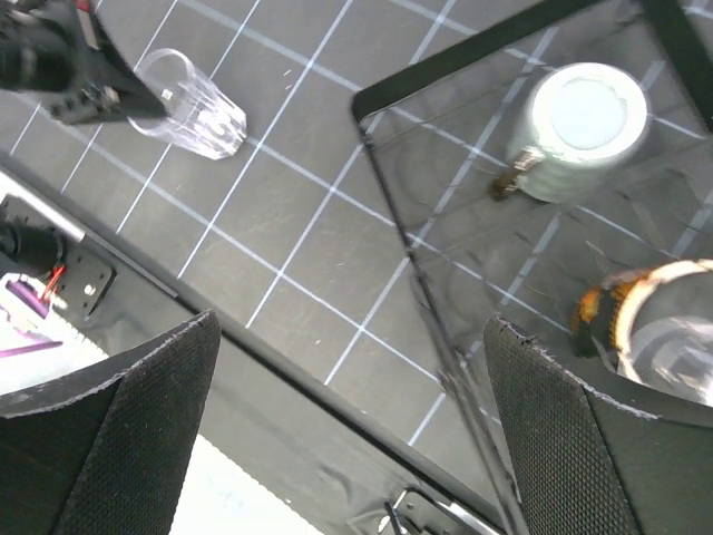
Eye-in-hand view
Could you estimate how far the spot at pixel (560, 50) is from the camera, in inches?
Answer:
17 inches
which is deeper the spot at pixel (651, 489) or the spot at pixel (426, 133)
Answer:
the spot at pixel (426, 133)
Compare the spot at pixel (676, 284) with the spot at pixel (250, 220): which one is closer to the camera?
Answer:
the spot at pixel (676, 284)
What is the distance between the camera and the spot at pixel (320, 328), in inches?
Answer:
18 inches
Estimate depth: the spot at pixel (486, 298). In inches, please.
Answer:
17 inches
